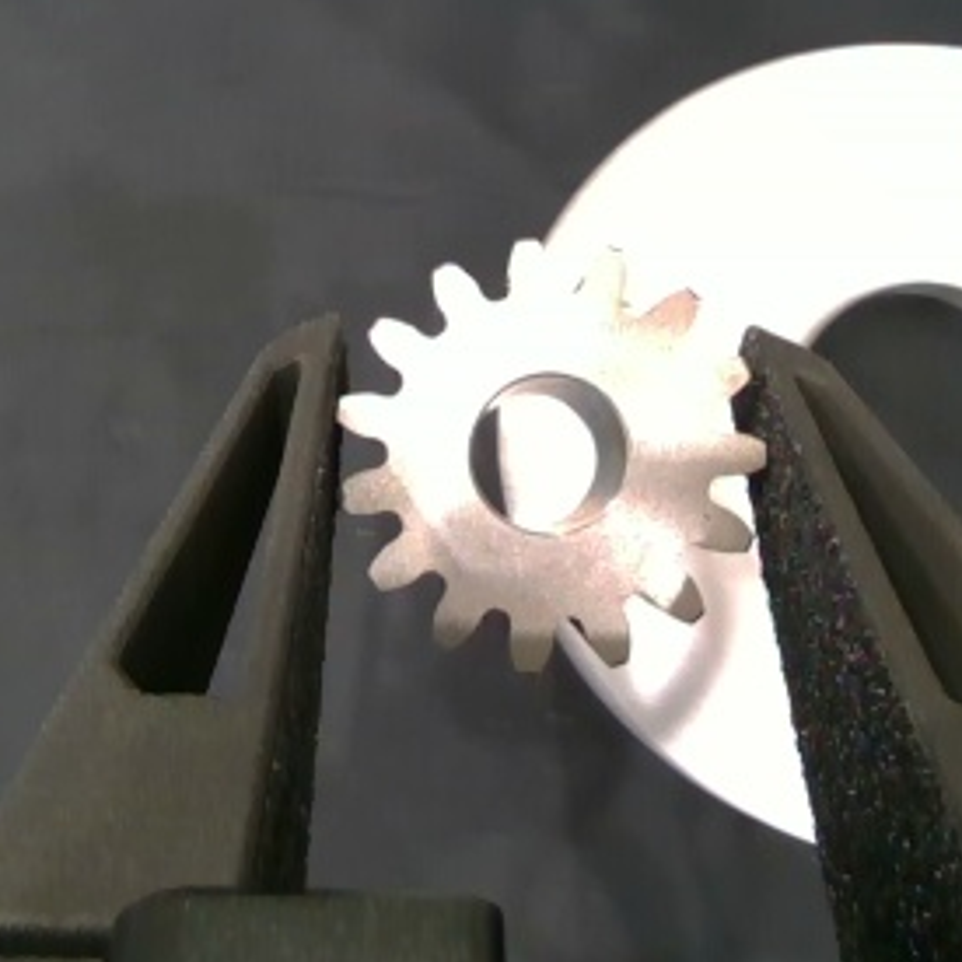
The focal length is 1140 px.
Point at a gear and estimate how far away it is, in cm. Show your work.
Pixel: (550, 344)
Edges: (543, 249), (558, 626)
Span in the image = sqrt((558 - 543)**2 + (626 - 249)**2) = 377 px
Actual span ~ 3.5 cm
Depth = focal length * actual span / span in the image = 1140 * 3.5 / 377 = 10.6 cm
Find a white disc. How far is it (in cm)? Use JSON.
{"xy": [788, 201], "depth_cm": 19.9}
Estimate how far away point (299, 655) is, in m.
0.085
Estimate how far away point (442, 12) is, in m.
0.216
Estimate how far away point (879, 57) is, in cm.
20.4
